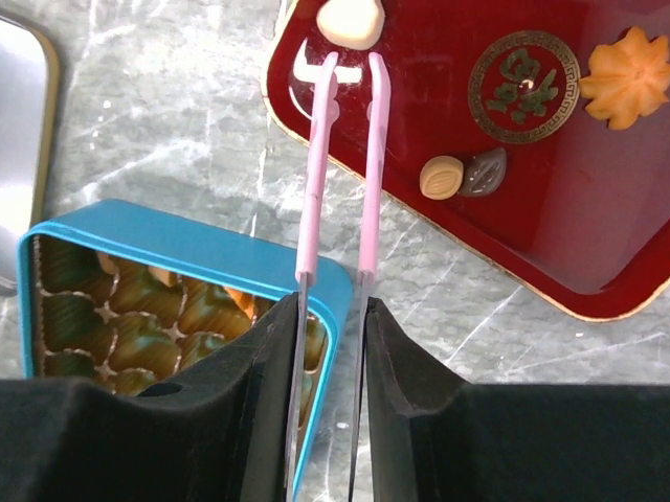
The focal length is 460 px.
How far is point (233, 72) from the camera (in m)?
0.254
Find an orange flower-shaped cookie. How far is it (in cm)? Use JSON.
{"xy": [626, 84], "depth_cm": 21.3}
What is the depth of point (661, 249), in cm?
24.3
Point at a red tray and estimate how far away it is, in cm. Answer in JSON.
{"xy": [613, 203], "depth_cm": 24.5}
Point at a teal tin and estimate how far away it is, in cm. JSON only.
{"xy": [139, 234], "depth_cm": 25.6}
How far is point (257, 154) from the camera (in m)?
0.268
